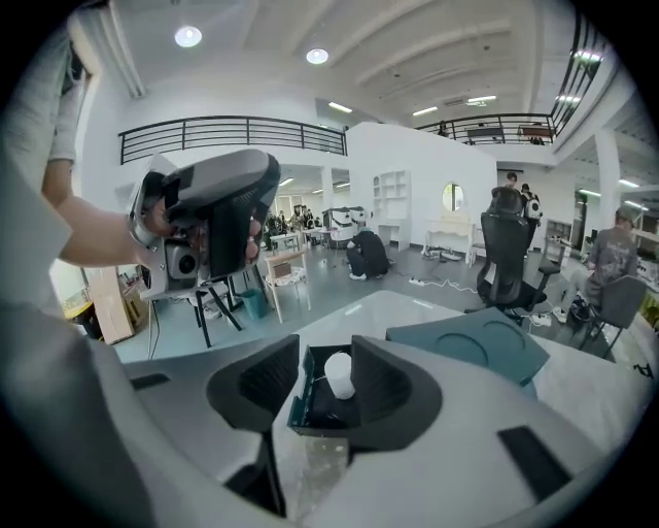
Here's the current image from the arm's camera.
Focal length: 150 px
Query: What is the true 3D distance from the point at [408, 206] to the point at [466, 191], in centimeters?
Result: 135.1
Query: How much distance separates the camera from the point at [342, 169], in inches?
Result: 180.3
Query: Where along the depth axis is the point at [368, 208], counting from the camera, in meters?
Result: 4.358
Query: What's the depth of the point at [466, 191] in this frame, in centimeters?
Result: 233.5
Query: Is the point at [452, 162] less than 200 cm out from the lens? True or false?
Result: False
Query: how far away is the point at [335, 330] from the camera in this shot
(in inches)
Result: 15.3
